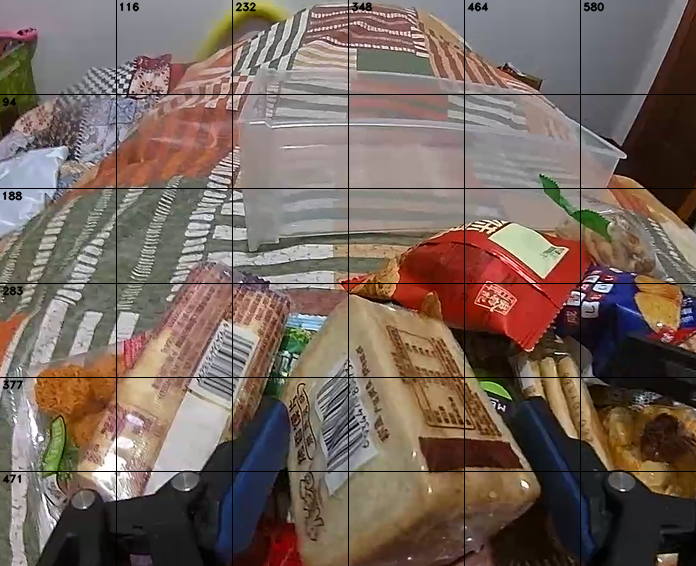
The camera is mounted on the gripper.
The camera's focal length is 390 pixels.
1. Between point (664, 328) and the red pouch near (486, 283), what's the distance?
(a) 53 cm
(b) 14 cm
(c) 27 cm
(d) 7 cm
(d) 7 cm
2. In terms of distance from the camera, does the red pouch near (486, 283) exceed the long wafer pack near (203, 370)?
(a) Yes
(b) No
(a) Yes
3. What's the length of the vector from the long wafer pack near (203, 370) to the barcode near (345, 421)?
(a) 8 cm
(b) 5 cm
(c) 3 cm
(b) 5 cm
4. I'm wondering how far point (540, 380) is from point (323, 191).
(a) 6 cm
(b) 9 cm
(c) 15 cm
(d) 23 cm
(c) 15 cm
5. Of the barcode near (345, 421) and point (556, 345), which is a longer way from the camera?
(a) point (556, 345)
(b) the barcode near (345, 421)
(a) point (556, 345)
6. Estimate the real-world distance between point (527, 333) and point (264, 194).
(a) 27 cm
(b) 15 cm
(b) 15 cm
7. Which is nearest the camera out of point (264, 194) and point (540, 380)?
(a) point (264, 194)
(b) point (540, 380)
(b) point (540, 380)
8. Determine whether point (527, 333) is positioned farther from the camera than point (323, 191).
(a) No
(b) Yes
(a) No
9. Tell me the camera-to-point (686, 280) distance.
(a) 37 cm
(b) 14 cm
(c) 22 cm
(c) 22 cm
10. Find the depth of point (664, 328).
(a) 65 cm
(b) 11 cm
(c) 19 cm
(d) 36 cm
(b) 11 cm
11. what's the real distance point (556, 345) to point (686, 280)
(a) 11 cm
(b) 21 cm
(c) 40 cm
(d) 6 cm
(b) 21 cm
